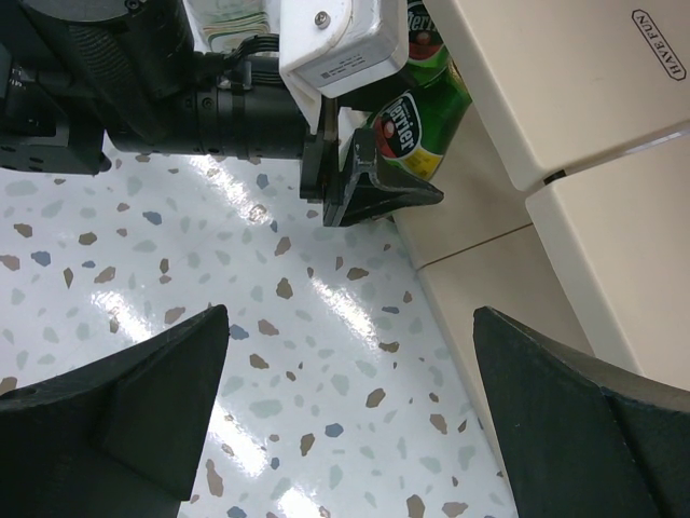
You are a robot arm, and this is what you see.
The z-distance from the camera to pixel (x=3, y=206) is 38.6 cm.
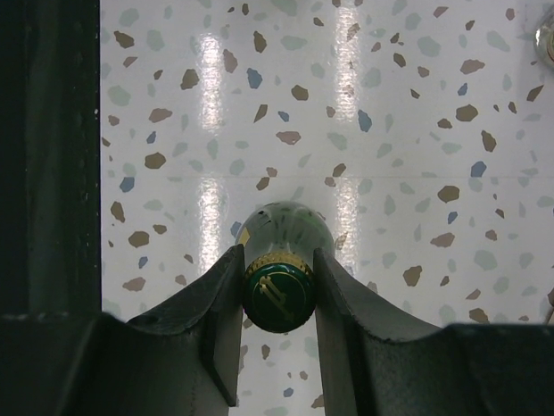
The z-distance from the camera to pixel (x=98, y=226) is 31.3 cm.
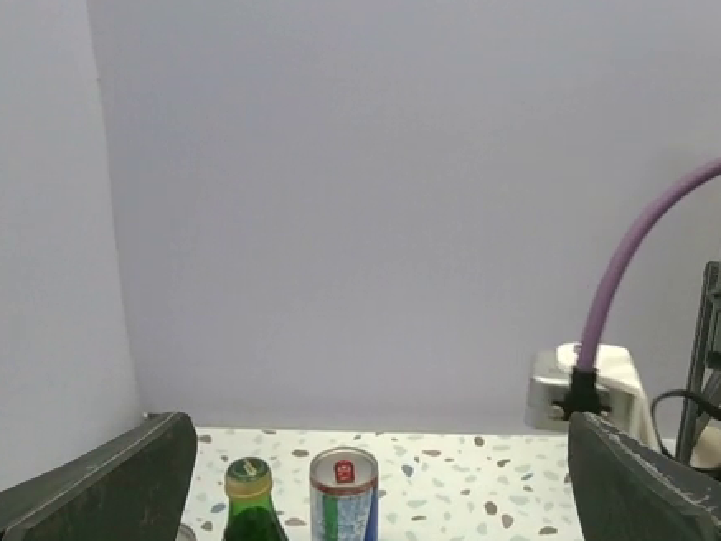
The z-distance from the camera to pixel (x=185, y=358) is 78.4 cm.
